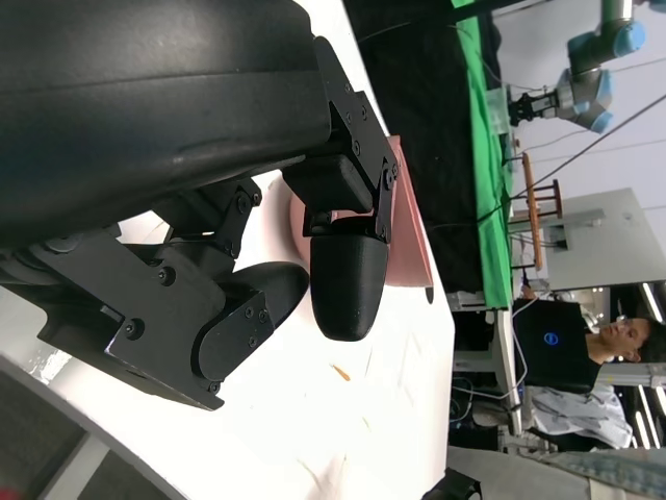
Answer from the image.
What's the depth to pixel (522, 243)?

About 157.2 centimeters.

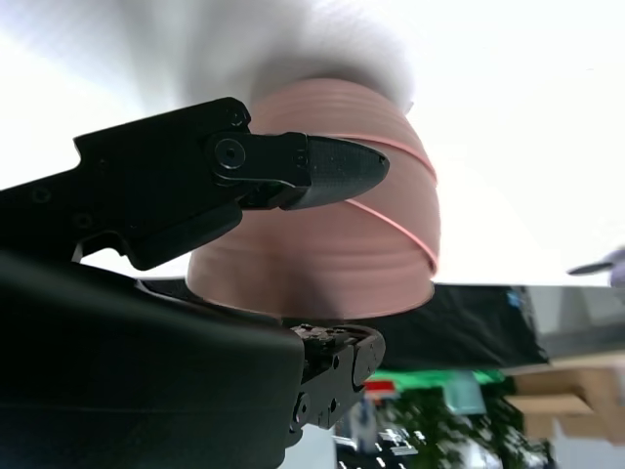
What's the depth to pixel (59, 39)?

About 17.7 centimeters.

